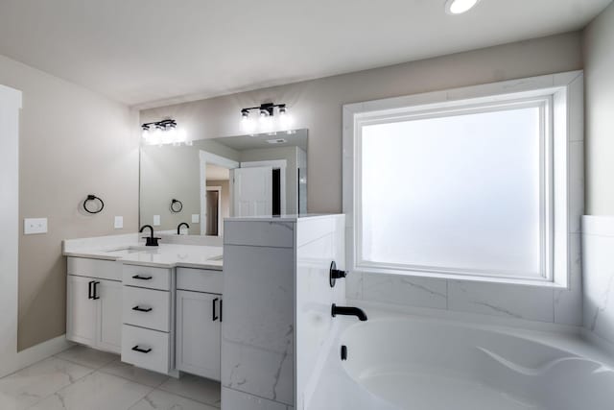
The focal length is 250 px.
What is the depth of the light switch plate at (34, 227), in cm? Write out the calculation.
Opposite edges: (23, 226), (47, 226)
Actual size ~ 18.8 cm
Apparent size = 47 - 23 = 24 px
Distance = focal length * actual size / apparent size = 250 * 18.8 / 24 = 195.8 cm
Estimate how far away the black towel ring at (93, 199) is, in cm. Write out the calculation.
Opposite edges: (82, 204), (104, 204)
Actual size ~ 20.8 cm
Apparent size = 104 - 82 = 22 px
Distance = focal length * actual size / apparent size = 250 * 20.8 / 22 = 236.4 cm
